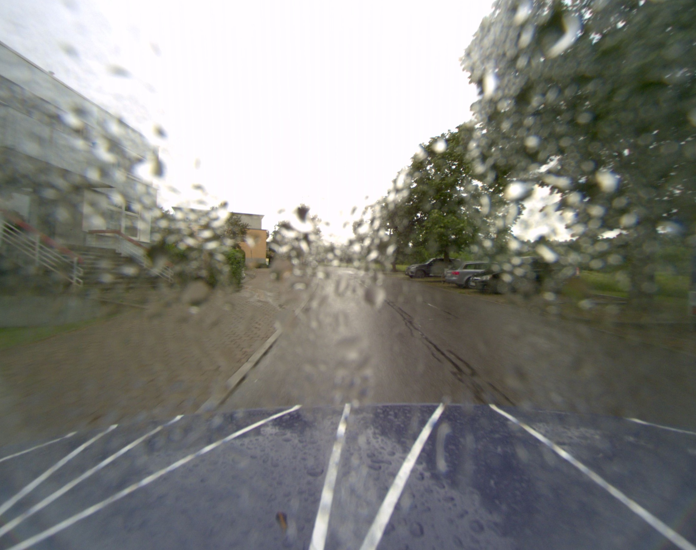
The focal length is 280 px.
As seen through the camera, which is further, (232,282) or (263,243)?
(263,243)

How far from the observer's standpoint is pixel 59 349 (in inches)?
200

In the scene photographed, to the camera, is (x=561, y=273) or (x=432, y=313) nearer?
(x=432, y=313)

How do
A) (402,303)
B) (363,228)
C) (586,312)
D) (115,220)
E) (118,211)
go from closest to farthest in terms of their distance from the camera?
(586,312)
(402,303)
(118,211)
(115,220)
(363,228)

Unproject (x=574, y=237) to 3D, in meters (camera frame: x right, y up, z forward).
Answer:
(8.42, 1.40, 10.36)

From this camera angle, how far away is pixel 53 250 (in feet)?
32.1

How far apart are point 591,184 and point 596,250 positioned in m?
6.17

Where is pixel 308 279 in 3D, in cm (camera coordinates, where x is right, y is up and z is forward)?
(-324, -37, 2306)

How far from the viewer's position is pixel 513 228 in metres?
18.6

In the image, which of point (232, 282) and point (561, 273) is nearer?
point (561, 273)

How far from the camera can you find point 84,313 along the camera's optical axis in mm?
8101

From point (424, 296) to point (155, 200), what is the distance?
1647 cm

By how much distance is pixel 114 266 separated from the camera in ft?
36.8

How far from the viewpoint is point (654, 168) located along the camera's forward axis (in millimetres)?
5332

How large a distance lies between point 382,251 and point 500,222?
17707 millimetres

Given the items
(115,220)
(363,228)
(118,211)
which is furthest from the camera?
(363,228)

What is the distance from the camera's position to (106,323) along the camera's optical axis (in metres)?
7.08

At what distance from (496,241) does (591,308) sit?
13.8 meters

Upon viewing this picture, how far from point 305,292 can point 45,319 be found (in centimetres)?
890

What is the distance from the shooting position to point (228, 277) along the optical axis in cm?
1447

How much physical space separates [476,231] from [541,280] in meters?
8.48

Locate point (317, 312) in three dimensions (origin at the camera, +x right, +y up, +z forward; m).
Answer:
(-0.98, -1.23, 9.29)

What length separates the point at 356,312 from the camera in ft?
29.2
